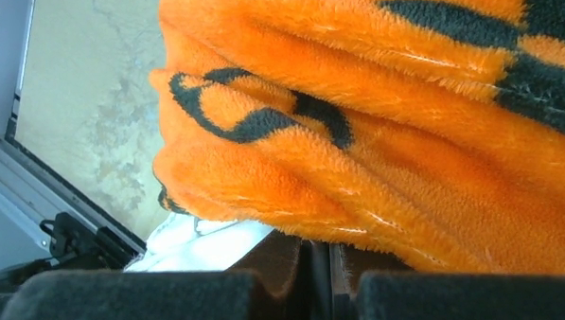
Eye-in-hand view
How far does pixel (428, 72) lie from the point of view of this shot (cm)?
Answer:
Depth: 8.6cm.
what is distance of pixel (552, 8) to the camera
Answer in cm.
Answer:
Somewhere near 7.8cm.
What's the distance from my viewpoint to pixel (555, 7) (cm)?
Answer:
7.8cm, roughly.
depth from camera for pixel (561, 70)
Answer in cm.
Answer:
I'd say 7.7cm.
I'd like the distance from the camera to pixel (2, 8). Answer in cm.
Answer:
Pixel (2, 8) sits about 58.5cm away.
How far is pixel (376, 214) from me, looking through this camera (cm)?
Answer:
8.6cm or so.
